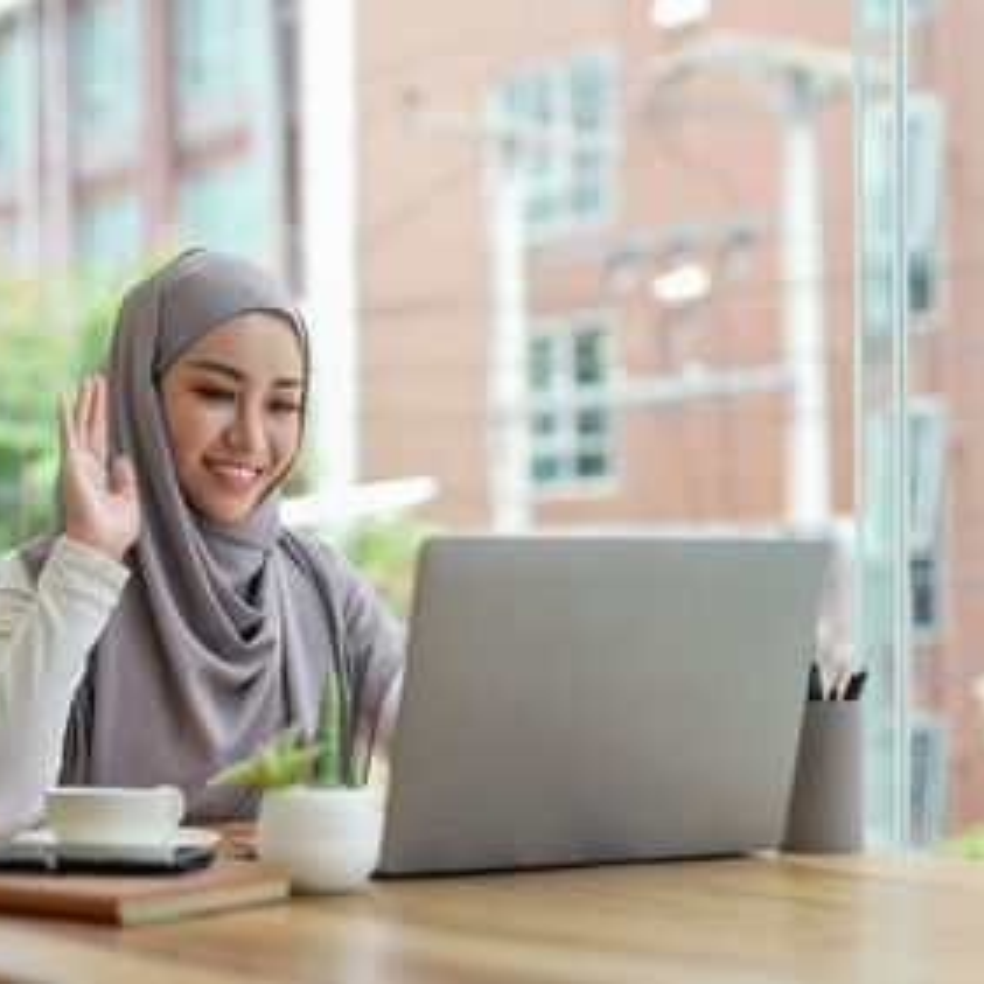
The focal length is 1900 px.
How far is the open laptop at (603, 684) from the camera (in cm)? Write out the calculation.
Edge pixels: (397, 704), (806, 704)
Real span ≈ 28.1 cm
Span in the image = 806 − 397 = 409 px
Distance = focal length × real span / span in the image = 1900 × 28.1 / 409 = 130.5 cm
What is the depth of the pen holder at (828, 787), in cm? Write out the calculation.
Edge pixels: (830, 701), (822, 854)
Real span ≈ 11.8 cm
Span in the image = √((830 − 822)² + (854 − 701)²) = 153 px
Distance = focal length × real span / span in the image = 1900 × 11.8 / 153 = 146.5 cm
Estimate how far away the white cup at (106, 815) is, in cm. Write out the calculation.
Edge pixels: (44, 816), (184, 814)
Real span ≈ 9.3 cm
Span in the image = √((184 − 44)² + (816 − 814)²) = 140 px
Distance = focal length × real span / span in the image = 1900 × 9.3 / 140 = 126.2 cm
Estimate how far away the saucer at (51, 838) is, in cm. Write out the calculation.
Edge pixels: (14, 837), (223, 835)
Real span ≈ 15.0 cm
Span in the image = √((223 − 14)² + (837 − 835)²) = 209 px
Distance = focal length × real span / span in the image = 1900 × 15.0 / 209 = 136.4 cm
